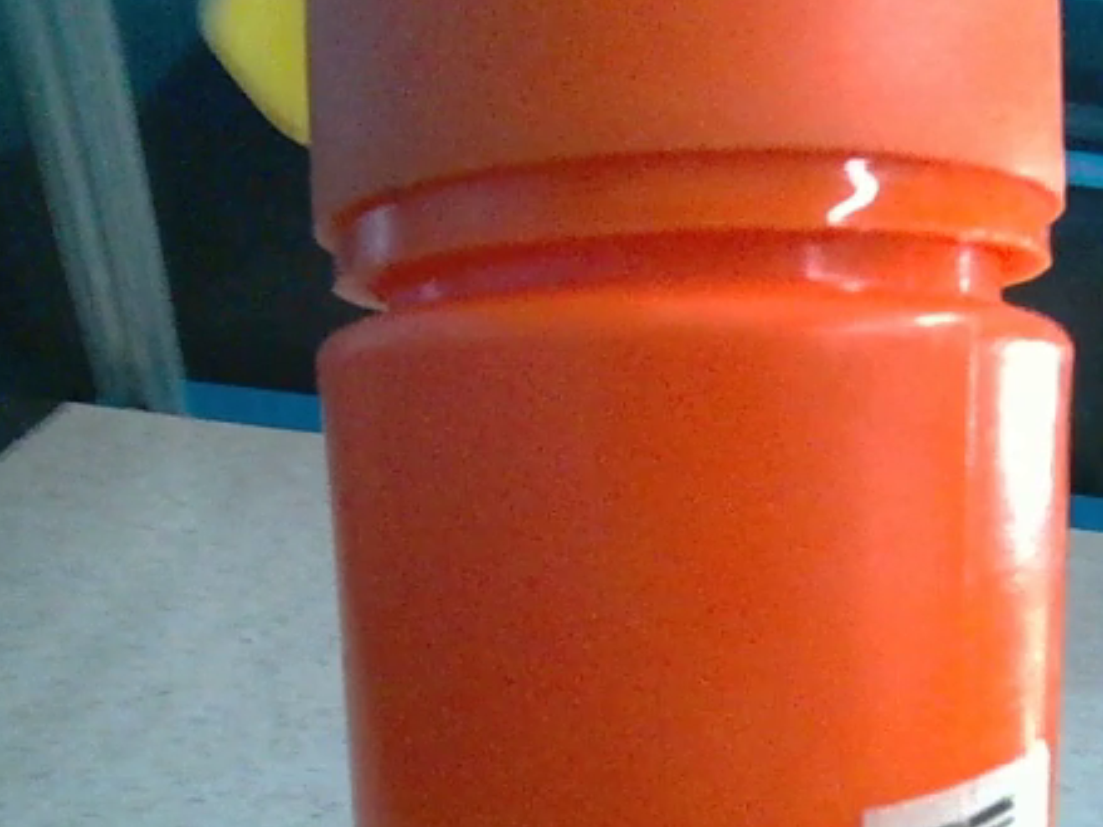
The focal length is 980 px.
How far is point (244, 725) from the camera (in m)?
0.425
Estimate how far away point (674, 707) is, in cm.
5.1
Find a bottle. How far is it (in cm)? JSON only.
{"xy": [682, 627], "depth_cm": 5.0}
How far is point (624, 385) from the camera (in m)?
0.049
